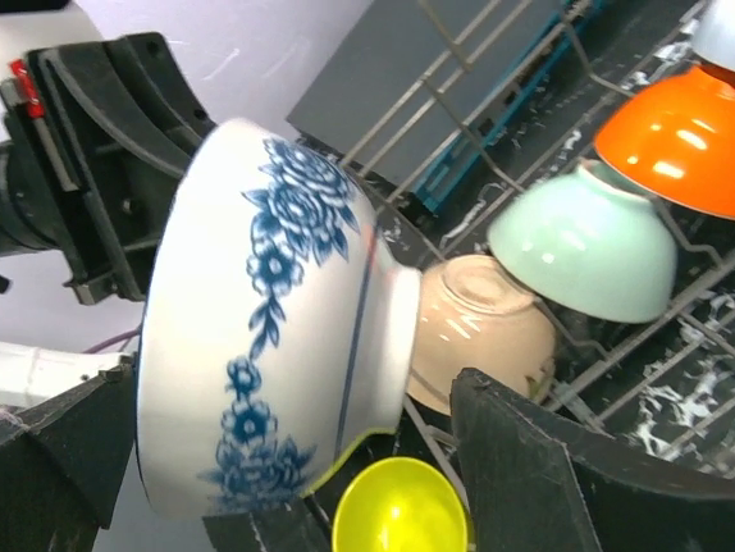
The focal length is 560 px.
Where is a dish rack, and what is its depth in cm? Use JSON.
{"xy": [733, 400], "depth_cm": 34.6}
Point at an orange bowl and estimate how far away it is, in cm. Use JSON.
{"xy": [706, 140], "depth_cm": 30.1}
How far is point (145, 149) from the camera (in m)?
0.200
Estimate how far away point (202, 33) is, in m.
0.674
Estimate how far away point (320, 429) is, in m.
0.132
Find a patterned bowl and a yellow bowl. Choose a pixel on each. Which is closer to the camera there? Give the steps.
Patterned bowl: pixel (281, 320), depth ≈ 12.1 cm
Yellow bowl: pixel (401, 528), depth ≈ 44.4 cm
Compare the depths: 12.1 < 44.4
Closer to the camera: patterned bowl
